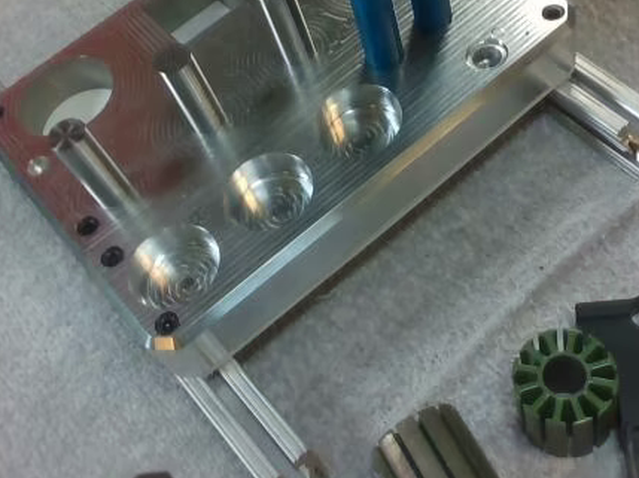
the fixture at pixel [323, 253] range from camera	15.2 in
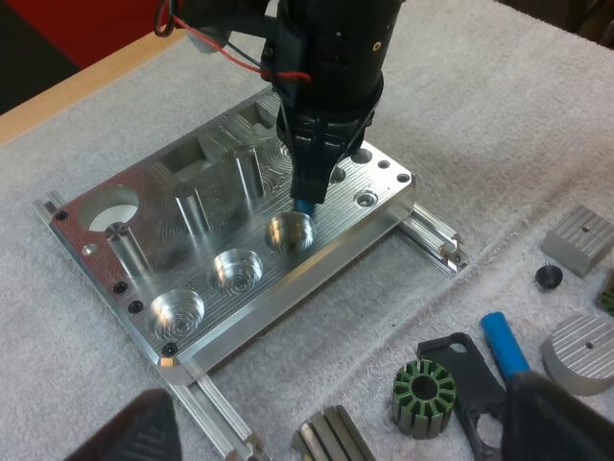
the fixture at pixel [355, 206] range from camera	17.3 in
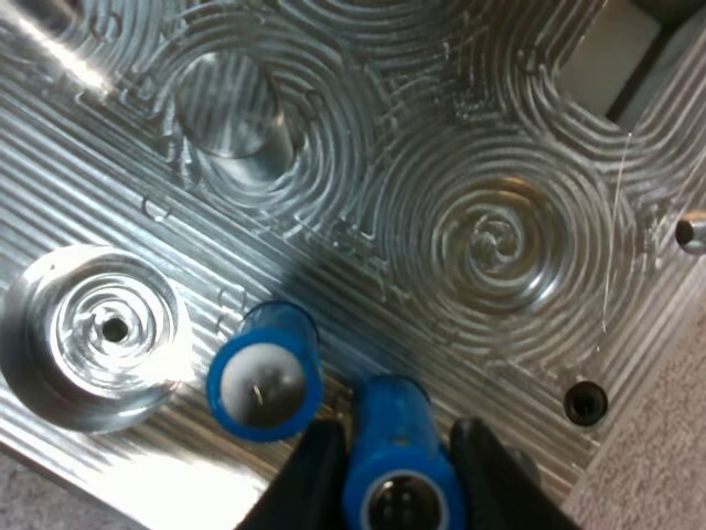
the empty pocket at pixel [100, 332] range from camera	5.8 in
